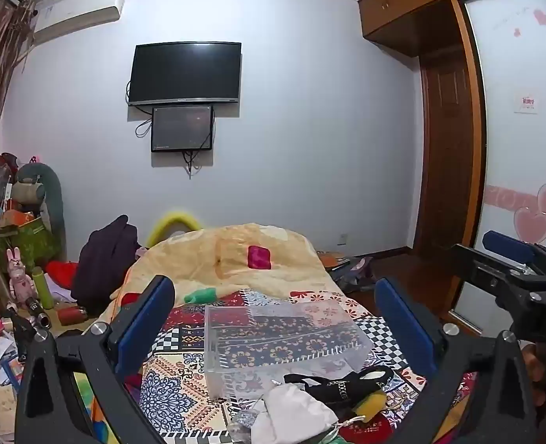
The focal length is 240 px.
Estimate how far the spot at pixel 195,50 lies from the spot at pixel 392,305 in the physical scene. Report lengths in meters. Reply in plain English.
=> I'd say 1.69 m.
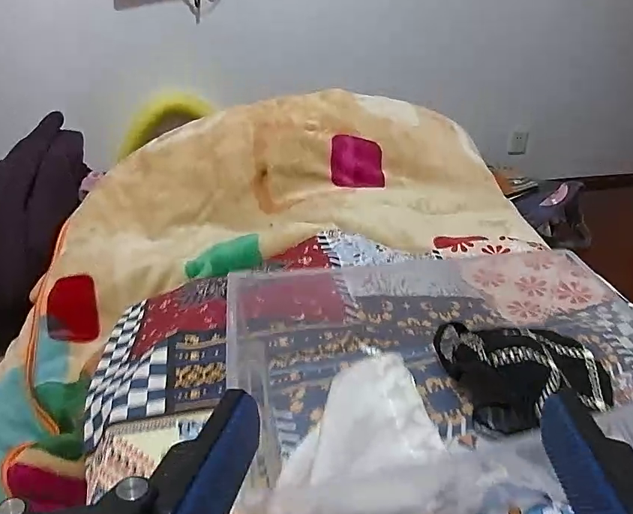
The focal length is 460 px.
Estimate how far the spot at pixel 265,230 lies from the spot at pixel 171,322 in the physical scene. Report lengths in meters. Reply in plain English.
=> I'd say 0.20 m.
